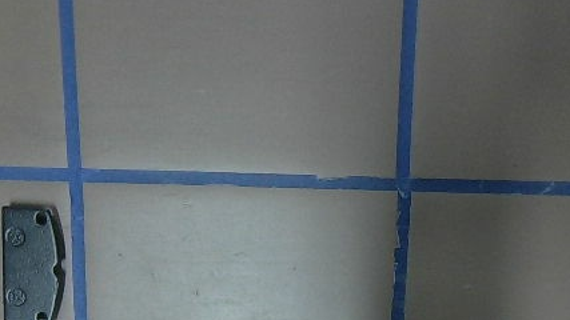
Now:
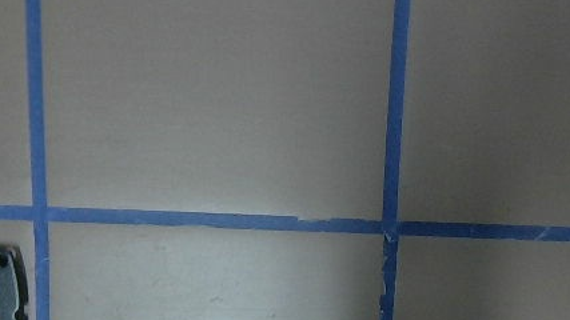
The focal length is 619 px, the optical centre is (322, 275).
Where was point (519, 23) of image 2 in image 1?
out of view
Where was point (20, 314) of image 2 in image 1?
[58, 268]
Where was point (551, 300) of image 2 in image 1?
[556, 251]
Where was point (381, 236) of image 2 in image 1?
[394, 193]
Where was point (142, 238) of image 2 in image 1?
[170, 196]
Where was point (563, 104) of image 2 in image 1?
[568, 63]
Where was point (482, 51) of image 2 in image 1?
[490, 13]
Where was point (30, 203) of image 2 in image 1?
[65, 165]
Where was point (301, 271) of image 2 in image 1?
[319, 226]
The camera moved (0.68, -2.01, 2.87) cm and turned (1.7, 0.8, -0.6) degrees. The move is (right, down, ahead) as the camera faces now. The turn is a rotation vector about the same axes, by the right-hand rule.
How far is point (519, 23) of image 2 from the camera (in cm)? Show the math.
Same point in image 1: out of view, so can't triangulate
Depth ≈ 40.2 cm
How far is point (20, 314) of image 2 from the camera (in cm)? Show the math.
Same point in image 1: (58, 268)
Lens distortion: small
Corrected for the turn = (58, 268) rotated by (-1.7, -0.8, 0.6) degrees = (48, 284)
Parallax in y = 284 − 314 = -30 px
Pixels from centre = 284 − 275 = 9 px
Depth = (focal length × move down − pixels from centre × move ahead) / parallax = (619 × (-2.01) − 9 × 2.87) / (-30) = (-1244.19 − 25.83) / (-30) = -1270.02 / (-30) = 42.3 cm
